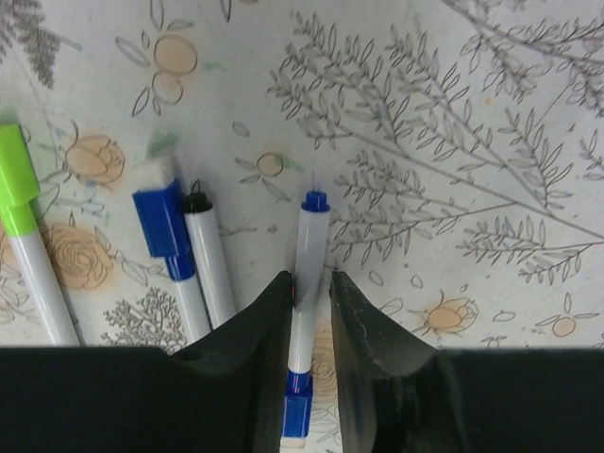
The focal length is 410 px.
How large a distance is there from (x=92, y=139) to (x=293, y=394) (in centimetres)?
12.1

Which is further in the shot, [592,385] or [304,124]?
[304,124]

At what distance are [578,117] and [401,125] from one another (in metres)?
0.057

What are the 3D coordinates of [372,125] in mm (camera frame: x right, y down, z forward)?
(22, -32, 130)

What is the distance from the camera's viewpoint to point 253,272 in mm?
152

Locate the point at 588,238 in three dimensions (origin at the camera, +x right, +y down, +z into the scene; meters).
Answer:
(0.103, 0.004, 0.143)

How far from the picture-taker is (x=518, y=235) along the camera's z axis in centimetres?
14.3

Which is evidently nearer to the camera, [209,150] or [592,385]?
[592,385]

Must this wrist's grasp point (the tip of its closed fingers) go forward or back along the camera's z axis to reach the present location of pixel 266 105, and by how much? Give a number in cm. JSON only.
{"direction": "back", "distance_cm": 2.1}

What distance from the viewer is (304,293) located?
0.489 ft

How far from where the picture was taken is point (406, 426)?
4.7 cm

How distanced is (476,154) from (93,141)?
0.125 m

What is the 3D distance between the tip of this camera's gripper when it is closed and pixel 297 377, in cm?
4.3

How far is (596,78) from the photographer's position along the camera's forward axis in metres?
0.122

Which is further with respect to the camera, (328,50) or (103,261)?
(103,261)

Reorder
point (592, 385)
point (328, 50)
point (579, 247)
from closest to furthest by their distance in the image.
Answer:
point (592, 385)
point (328, 50)
point (579, 247)

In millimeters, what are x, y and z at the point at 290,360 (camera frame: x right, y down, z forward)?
(-5, 53, 162)

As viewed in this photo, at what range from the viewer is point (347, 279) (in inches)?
5.21

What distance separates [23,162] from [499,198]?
15.8 centimetres

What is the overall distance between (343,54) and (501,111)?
0.053 m

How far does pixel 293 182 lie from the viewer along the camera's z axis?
0.138 metres

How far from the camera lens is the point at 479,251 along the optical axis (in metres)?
0.146

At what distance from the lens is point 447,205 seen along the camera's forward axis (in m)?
0.140

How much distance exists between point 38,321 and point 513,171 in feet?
0.610

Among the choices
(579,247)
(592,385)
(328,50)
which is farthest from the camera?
(579,247)

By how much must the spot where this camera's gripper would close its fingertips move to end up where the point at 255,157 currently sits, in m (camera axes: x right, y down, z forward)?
(-0.019, -0.043, -0.014)

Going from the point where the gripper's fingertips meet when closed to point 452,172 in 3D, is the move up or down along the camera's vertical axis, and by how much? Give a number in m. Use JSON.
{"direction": "up", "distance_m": 0.038}
